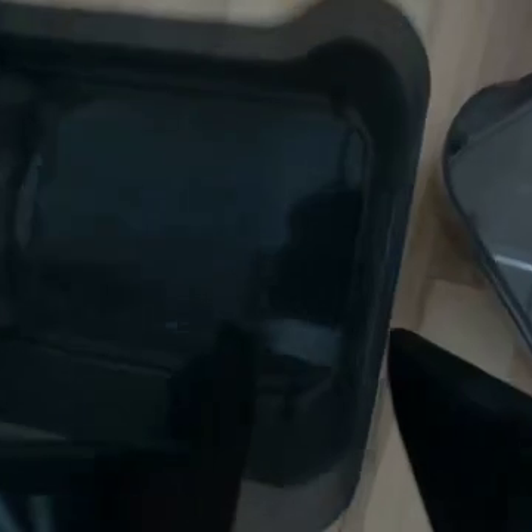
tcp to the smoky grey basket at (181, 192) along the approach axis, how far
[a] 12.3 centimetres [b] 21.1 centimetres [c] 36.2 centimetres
[a] 12.3 centimetres
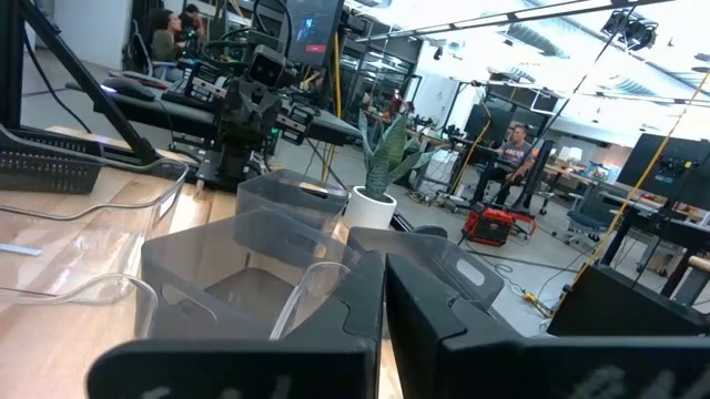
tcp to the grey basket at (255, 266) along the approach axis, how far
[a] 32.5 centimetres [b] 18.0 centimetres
[a] 32.5 centimetres
